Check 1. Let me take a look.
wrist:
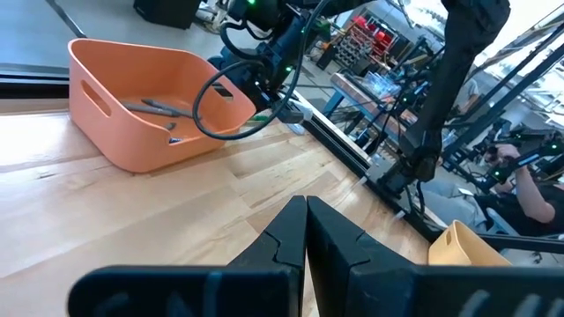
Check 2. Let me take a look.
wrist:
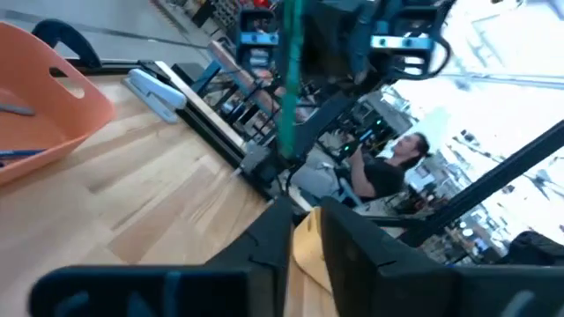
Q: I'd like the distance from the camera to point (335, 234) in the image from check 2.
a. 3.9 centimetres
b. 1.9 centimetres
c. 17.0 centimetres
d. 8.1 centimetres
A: d
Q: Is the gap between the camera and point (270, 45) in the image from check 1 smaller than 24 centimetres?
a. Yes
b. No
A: b
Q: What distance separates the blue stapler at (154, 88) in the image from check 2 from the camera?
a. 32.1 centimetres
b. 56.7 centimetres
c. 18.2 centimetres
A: b
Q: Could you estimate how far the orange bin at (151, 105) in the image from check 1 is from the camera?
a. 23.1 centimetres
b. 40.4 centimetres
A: b
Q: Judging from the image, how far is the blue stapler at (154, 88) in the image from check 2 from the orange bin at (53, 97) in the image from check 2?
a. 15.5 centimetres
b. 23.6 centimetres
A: b
